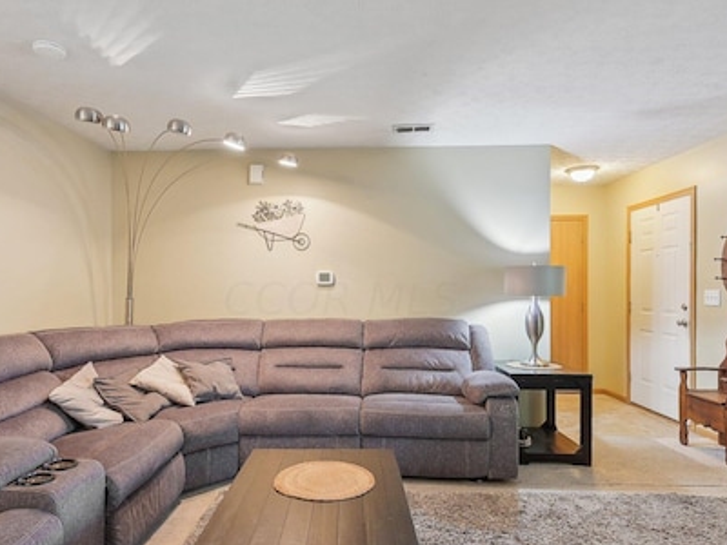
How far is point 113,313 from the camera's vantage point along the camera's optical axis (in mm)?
4298

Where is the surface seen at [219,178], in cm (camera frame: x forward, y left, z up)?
(430, 126, 80)

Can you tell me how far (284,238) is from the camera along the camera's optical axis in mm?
4291

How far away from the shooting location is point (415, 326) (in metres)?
3.84

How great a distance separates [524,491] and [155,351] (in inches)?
104

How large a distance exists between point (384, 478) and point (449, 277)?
8.23 feet

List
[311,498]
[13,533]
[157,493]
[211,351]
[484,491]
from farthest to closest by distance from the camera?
[211,351] > [484,491] > [157,493] > [311,498] > [13,533]

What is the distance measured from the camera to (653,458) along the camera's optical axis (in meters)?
3.59

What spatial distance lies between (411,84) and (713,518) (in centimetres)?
285

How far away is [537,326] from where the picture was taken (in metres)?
3.93

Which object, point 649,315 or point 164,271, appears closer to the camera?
point 164,271

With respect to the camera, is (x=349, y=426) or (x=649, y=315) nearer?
(x=349, y=426)

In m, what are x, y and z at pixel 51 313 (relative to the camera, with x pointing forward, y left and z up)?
(3.49, 2.27, -0.30)

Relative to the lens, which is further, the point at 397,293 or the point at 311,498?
the point at 397,293

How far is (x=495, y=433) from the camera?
121 inches

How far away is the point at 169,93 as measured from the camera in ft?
10.1

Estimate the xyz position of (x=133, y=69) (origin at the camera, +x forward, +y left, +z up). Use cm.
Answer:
(273, 127, 110)

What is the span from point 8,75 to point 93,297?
72.3 inches

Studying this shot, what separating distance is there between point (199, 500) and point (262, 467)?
90 centimetres

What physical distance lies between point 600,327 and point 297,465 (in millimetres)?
4663

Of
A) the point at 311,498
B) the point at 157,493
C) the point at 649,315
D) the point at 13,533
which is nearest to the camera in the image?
the point at 13,533

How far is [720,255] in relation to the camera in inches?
163

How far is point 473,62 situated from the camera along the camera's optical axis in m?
2.74
